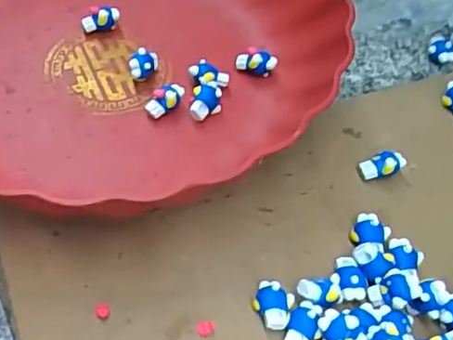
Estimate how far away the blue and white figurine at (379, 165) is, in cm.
29.4
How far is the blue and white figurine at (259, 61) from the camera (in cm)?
32.5
